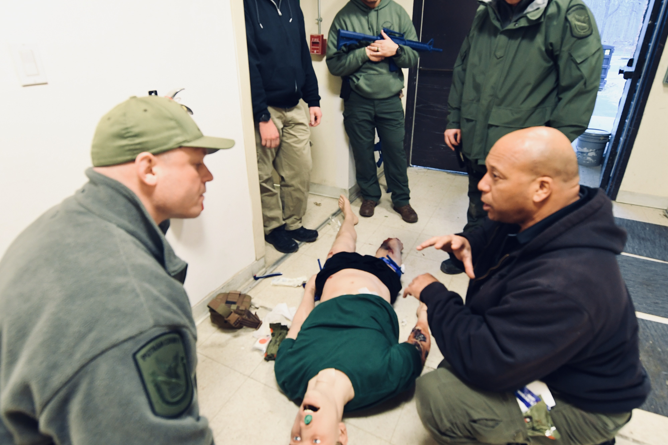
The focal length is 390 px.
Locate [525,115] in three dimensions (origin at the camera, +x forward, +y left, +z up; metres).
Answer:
(1.85, -0.94, 0.53)

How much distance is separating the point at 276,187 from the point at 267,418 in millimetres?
1375

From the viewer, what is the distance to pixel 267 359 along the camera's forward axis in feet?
5.66

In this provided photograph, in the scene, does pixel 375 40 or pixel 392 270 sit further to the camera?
pixel 375 40

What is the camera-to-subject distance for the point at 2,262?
2.43ft

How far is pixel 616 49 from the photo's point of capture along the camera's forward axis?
4.17 m

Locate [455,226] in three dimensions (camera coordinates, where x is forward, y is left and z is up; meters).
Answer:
(2.79, -0.88, -0.02)

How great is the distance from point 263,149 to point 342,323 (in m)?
1.24

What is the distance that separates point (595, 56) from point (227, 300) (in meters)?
2.00

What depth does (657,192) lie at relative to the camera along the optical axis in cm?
290

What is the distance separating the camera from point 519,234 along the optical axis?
1101 mm

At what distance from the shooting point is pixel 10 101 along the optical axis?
1103 millimetres

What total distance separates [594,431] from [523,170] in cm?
76

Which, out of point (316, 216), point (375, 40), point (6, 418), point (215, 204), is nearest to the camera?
point (6, 418)

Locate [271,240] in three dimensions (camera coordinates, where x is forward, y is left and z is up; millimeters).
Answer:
(2565, 401, -109)

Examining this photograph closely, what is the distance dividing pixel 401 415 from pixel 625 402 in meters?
0.73

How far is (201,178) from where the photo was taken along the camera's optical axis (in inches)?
35.8

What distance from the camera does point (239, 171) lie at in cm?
197

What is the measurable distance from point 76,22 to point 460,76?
5.79 feet

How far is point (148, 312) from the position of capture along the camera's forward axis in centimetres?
65

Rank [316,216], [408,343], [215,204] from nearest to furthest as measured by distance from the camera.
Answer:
[408,343] → [215,204] → [316,216]

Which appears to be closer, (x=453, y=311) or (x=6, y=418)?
(x=6, y=418)

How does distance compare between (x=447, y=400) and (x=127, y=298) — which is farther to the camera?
(x=447, y=400)
